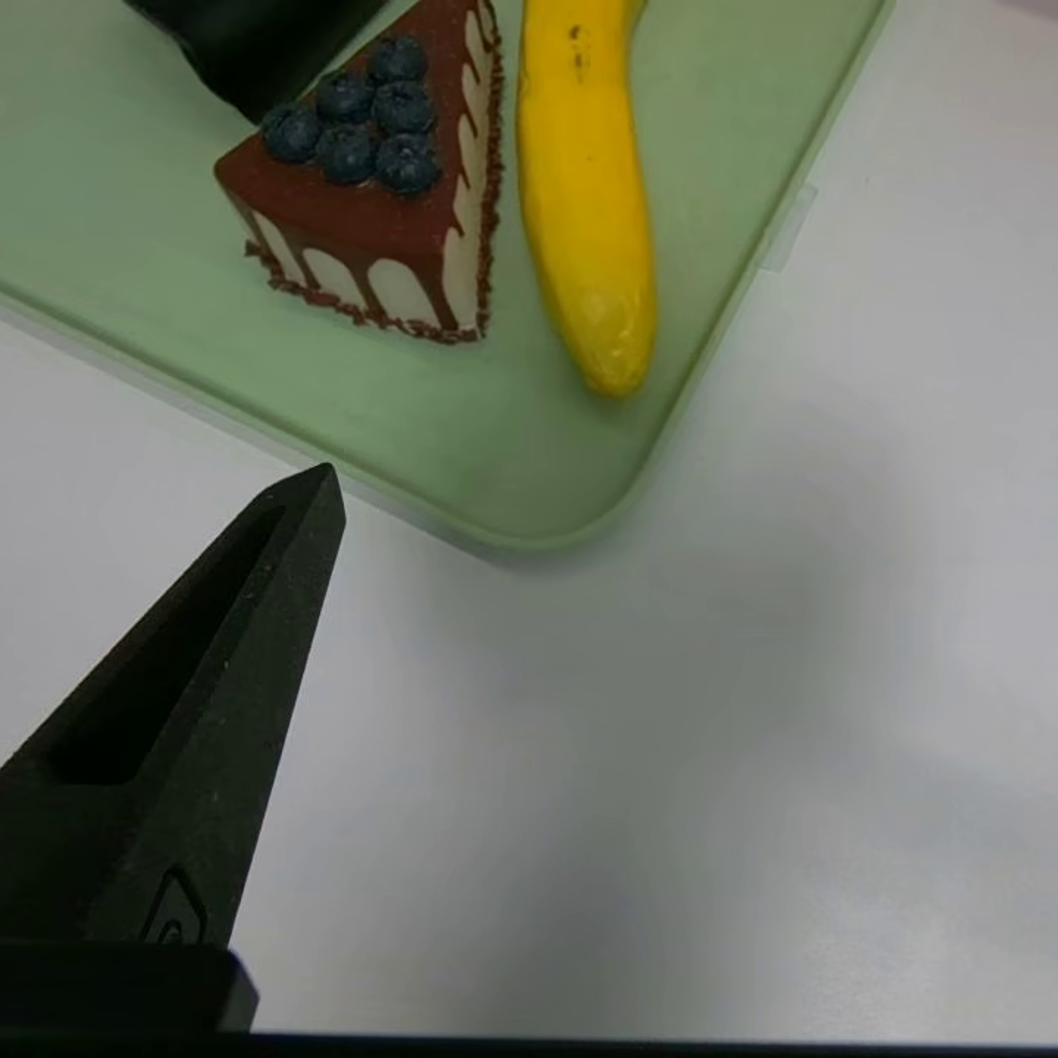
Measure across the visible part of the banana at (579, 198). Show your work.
True size ~ 3.2 cm
Edge pixels: (523, 201), (644, 196)
Size in pixels = sqrt((644 - 523)**2 + (201 - 196)**2) = 121 px
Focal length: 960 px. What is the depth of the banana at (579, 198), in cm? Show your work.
Depth = focal length * true size / size in pixels = 960 * 3.2 / 121 = 25.4 cm
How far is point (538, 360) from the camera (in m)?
0.273
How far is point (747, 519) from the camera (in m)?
0.261
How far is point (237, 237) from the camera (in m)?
0.290
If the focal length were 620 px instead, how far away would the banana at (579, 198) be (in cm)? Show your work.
Depth = focal length * true size / size in pixels = 620 * 3.2 / 121 = 16.4 cm
